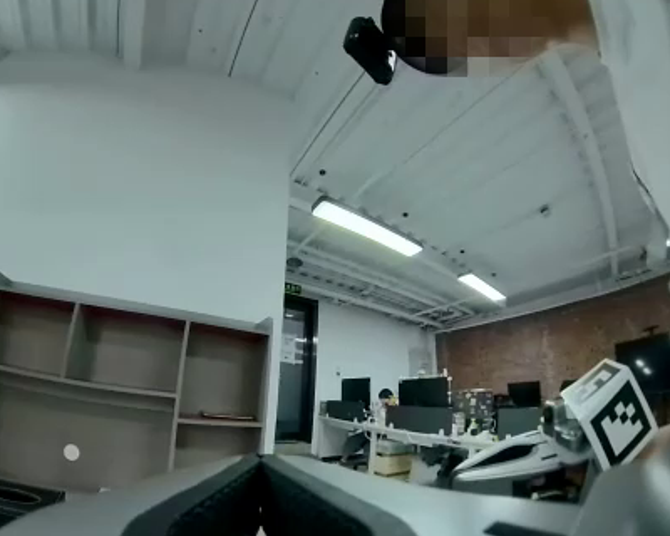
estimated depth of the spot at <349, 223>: 7.4 feet
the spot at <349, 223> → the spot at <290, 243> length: 3.2 feet
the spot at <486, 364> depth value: 15.8 feet
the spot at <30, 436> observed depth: 0.9 feet
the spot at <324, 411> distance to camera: 12.1 feet
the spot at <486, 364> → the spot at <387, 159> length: 15.0 feet
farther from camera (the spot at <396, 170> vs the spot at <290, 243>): the spot at <290, 243>
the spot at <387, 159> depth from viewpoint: 7.4 feet
